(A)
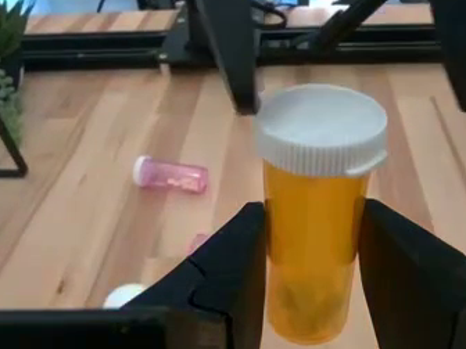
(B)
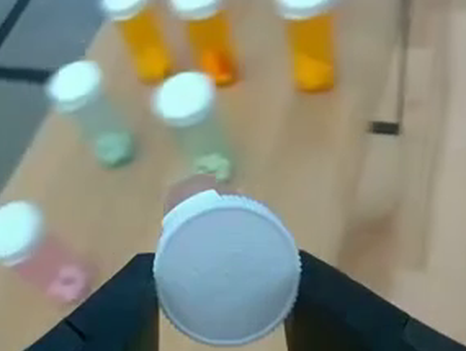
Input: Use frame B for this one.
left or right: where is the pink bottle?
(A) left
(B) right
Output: (A) left
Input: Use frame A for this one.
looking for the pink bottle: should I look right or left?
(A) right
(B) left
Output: (B) left
